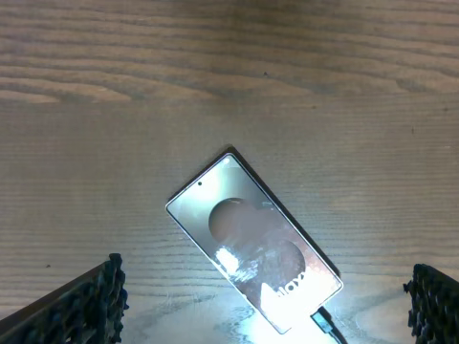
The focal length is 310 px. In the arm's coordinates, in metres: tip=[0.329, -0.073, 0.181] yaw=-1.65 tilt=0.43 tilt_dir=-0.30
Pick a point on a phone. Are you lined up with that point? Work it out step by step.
Phone: at (226, 210)
Spot straight below the gripper: (255, 202)
Error right in the image ~ -0.026 m
Error up in the image ~ -0.007 m
Image right, in the arm's axes = (cos(yaw), sin(yaw)) = (cos(-1.65), sin(-1.65)) = (-0.079, -0.997)
Image up, in the arm's axes = (-sin(yaw), cos(yaw)) = (0.997, -0.079)
Move = error right * image right + error up * image up = -0.026 * (-0.079, -0.997) + (-0.007) * (0.997, -0.079) = (-0.005, 0.026) m
Goal = tip + move = (0.329, -0.073) + (-0.005, 0.026) = (0.324, -0.047) m
Distance to move = sqrt((-0.005)**2 + 0.026**2) = 0.026 m
Lined up (within 0.02 m)? 0.026 >= 0.02, so no
